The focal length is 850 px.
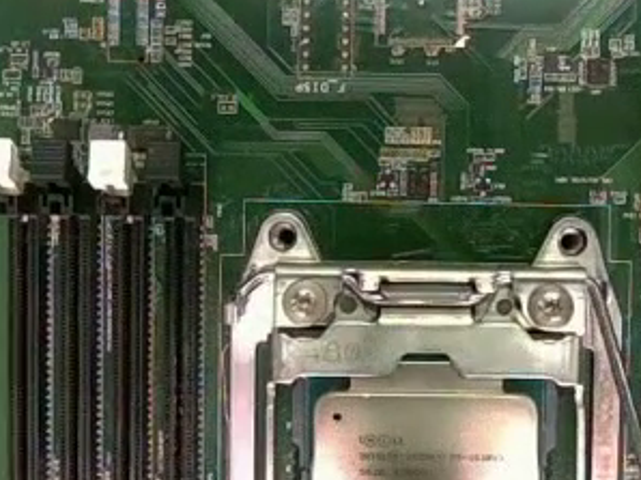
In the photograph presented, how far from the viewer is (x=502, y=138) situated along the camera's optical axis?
16.3cm

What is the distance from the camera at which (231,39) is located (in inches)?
6.60

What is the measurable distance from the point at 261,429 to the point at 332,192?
48 mm

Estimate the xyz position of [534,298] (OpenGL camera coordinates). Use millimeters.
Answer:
(40, -11, -157)

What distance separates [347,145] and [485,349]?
0.155 feet

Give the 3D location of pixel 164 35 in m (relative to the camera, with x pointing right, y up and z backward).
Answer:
(-0.030, 0.040, -0.169)

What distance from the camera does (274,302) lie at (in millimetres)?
163

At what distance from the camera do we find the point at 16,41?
171 millimetres

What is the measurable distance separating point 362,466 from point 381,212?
48 mm

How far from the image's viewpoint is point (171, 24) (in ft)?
0.553

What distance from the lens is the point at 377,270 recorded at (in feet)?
0.529

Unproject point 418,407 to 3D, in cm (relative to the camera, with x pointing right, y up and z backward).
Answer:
(1.8, -3.1, -15.8)

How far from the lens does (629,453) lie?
161mm

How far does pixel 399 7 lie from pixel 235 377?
0.078m

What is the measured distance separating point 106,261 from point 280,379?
0.041 metres

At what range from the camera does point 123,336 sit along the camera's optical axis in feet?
0.550

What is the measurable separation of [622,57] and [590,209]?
30 mm

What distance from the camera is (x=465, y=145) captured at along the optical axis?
0.164 metres
